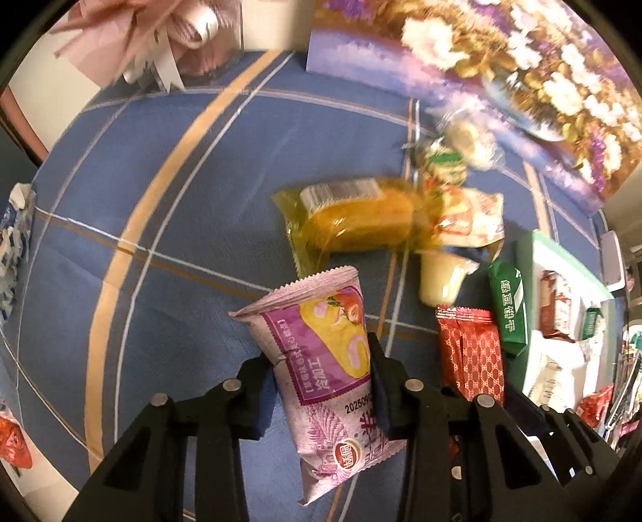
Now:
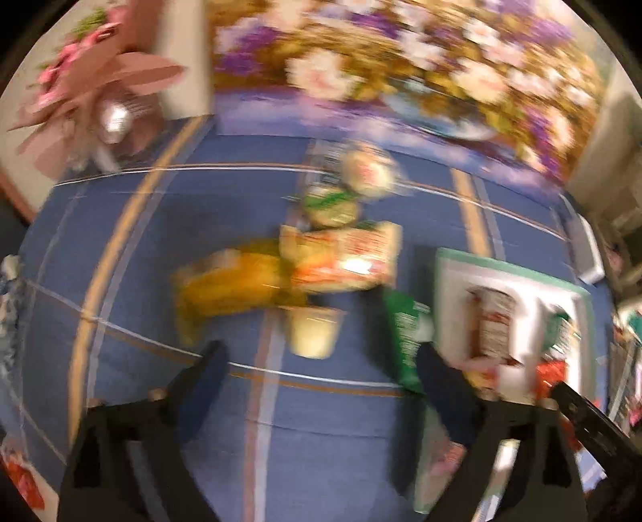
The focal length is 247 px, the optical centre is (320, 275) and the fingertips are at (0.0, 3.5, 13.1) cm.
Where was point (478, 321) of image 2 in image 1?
[553, 300]
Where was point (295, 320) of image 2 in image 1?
[436, 266]
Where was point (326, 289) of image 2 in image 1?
[455, 242]
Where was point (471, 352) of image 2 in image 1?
[543, 326]
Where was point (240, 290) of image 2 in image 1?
[388, 225]
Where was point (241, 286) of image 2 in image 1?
[390, 221]
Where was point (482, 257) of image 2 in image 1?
[557, 246]
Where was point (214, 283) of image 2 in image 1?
[359, 212]
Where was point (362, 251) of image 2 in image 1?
[490, 214]
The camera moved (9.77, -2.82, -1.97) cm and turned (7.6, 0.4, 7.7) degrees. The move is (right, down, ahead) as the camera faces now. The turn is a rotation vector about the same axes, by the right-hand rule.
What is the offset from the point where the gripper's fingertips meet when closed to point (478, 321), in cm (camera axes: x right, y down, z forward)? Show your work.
Match in image 1: (553, 300)
Lens distortion: too large to triangulate
Depth: about 19.0 cm
Right of the camera: about 14.5 cm
Down from the camera: about 4.2 cm
From the fingertips = (right, down, depth) - fingertips = (14.5, 4.2, 19.0) - (0.0, 3.5, 13.1) = (14.5, 0.7, 5.9) cm
If I closed now, would that point be between the fingertips? no
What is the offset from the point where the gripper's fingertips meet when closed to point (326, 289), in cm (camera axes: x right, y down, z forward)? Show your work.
Match in image 1: (455, 242)
Lens distortion: too large to triangulate
Depth: about 19.7 cm
Right of the camera = (x - centre x) * depth / focal length = (326 - 320) * 19.7 / 247 = 0.5 cm
Down from the camera = (y - centre y) * depth / focal length = (289 - 275) * 19.7 / 247 = 1.1 cm
From the fingertips = (right, down, depth) - fingertips = (0.5, 1.1, 19.7) - (0.0, 3.5, 13.1) = (0.5, -2.4, 6.6) cm
If I closed now, would that point be between the fingertips? no
